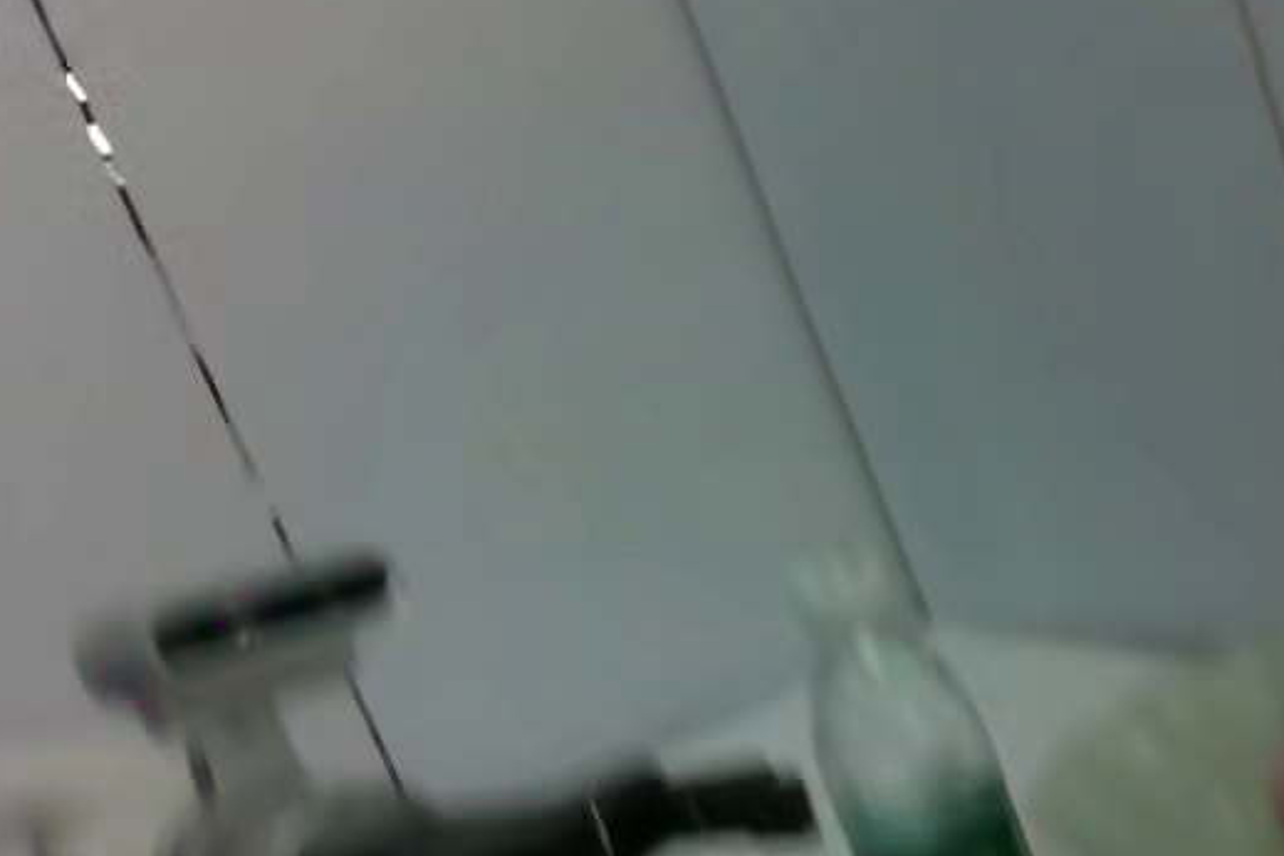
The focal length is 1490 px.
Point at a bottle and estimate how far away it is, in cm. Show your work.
Location: (909, 760)
Edges: (840, 818), (998, 761)
Apparent size = √((998 - 840)² + (818 - 761)²) = 168 px
Real size ≈ 5.8 cm
Depth = focal length × real size / apparent size = 1490 × 5.8 / 168 = 51.4 cm
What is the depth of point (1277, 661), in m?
0.631
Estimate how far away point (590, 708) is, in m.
0.951
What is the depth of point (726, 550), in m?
0.984
